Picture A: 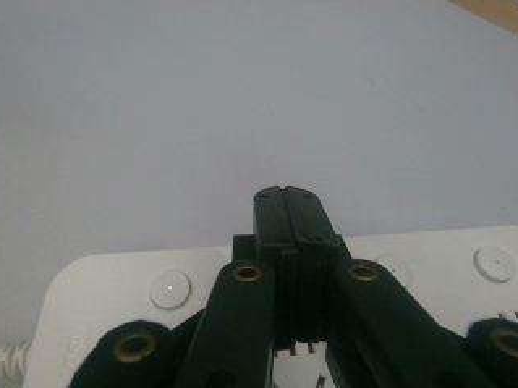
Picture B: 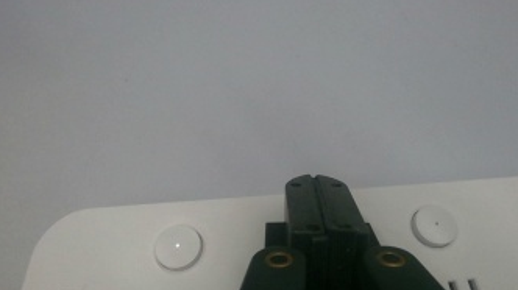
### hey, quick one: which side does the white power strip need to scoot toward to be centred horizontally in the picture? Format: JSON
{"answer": "left"}

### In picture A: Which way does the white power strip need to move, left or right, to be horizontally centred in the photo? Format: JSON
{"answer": "left"}

